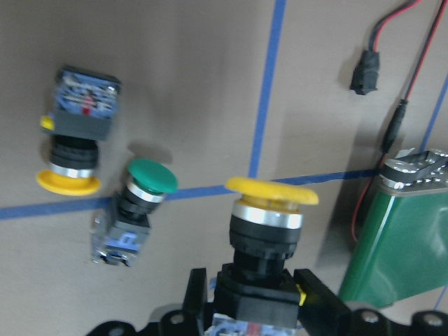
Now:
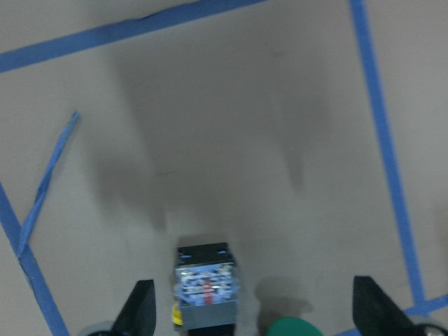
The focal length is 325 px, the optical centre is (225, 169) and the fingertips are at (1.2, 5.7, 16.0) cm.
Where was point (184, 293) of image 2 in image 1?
[63, 97]
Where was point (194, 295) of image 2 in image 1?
[74, 102]
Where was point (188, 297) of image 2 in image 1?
[66, 103]
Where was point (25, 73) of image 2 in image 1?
out of view
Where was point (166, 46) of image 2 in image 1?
out of view
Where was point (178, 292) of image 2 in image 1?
[57, 95]
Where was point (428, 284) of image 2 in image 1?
[262, 168]
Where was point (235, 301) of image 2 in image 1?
[111, 121]
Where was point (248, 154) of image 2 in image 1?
out of view
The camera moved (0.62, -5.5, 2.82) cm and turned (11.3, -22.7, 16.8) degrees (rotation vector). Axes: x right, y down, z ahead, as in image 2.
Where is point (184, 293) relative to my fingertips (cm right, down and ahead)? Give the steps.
Same point in image 1: (63, 97)
Lens distortion: small
Corrected for the turn = (63, 97) rotated by (-11.3, 22.7, -16.8) degrees = (200, 192)
Disparity in y = 192 - 293 = -101 px
Pixels from centre = 192 - 169 = 23 px
Depth = (focal length × move down - pixels from centre × move ahead) / disparity = (325 × (-5.5) - 23 × 2.82) / (-101) = (-1787.5 - 64.86) / (-101) = -1852.36 / (-101) = 18.3 cm
Right of the camera = (x - centre x) × depth / focal length = (184 - 225) × 18.3 / 325 = -2.3 cm
Down from the camera = (y - centre y) × depth / focal length = (293 - 169) × 18.3 / 325 = 7.0 cm
Offset = (right, down, depth) - fingertips = (-2.3, 7.0, 18.3) - (1.2, 5.7, 16.0) = (-3.5, 1.3, 2.3) cm
Between the fingers? no
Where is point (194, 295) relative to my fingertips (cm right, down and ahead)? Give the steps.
Same point in image 1: (74, 102)
Lens distortion: small
Corrected for the turn = (74, 102) rotated by (-11.3, 22.7, -16.8) degrees = (210, 194)
Disparity in y = 194 - 295 = -101 px
Pixels from centre = 194 - 169 = 25 px
Depth = (focal length × move down - pixels from centre × move ahead) / disparity = (325 × (-5.5) - 25 × 2.82) / (-101) = (-1787.5 - 70.5) / (-101) = -1858 / (-101) = 18.4 cm
Right of the camera = (x - centre x) × depth / focal length = (194 - 225) × 18.4 / 325 = -1.8 cm
Down from the camera = (y - centre y) × depth / focal length = (295 - 169) × 18.4 / 325 = 7.1 cm
Offset = (right, down, depth) - fingertips = (-1.8, 7.1, 18.4) - (1.2, 5.7, 16.0) = (-3.0, 1.4, 2.4) cm
Between the fingers? no
